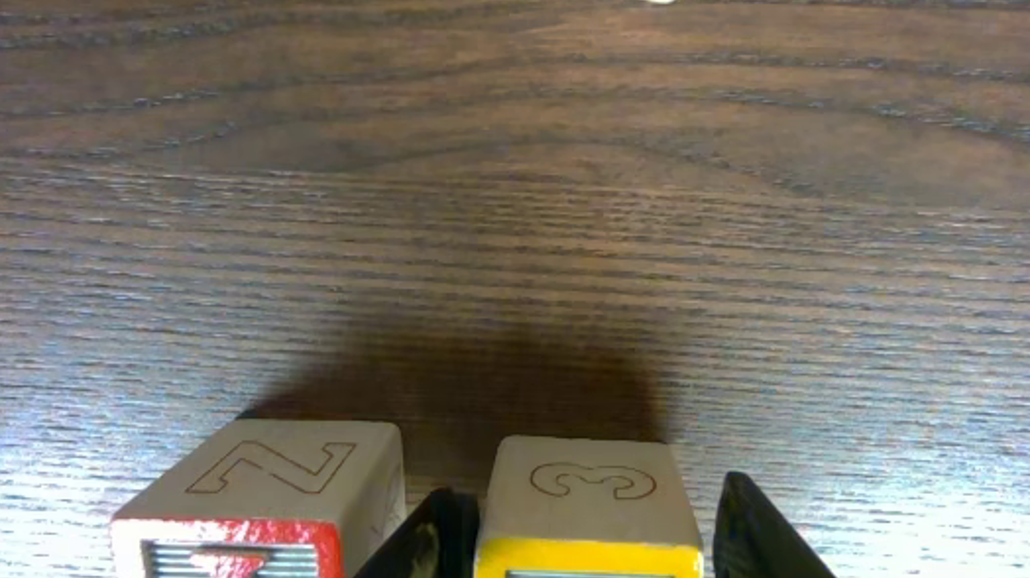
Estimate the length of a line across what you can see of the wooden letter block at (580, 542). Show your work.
True span ≈ 2.7 cm
Endpoints: (478, 542), (700, 542)
Span in the image = 700 - 478 = 222 px
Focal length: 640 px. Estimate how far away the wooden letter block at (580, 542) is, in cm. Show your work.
Depth = focal length × true span / span in the image = 640 × 2.7 / 222 = 7.8 cm
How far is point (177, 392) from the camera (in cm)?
11.0
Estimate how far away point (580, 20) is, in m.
0.097
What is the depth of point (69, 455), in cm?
11.3
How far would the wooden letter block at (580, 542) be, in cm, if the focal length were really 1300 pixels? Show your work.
Depth = focal length × true span / span in the image = 1300 × 2.7 / 222 = 15.8 cm
